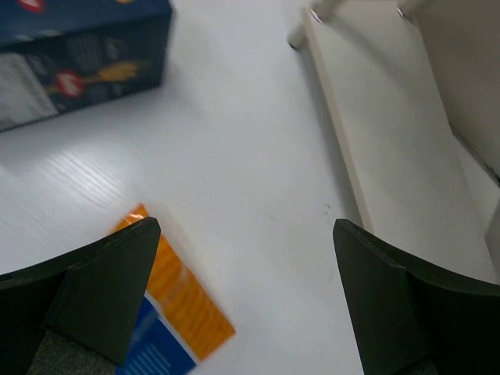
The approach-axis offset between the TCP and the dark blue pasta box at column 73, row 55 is 15.5 centimeters.
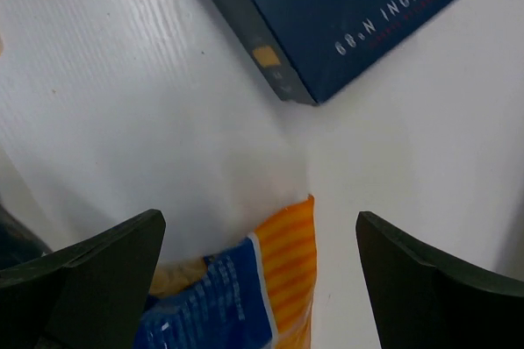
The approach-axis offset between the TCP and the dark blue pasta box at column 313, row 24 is 9.7 centimeters.
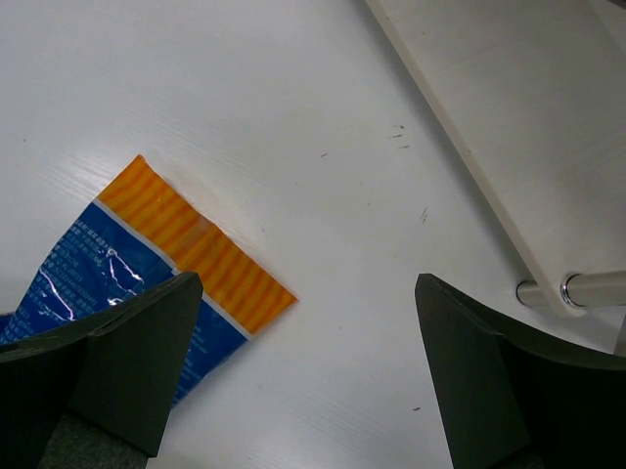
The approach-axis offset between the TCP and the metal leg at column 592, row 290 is 7.2 centimeters.
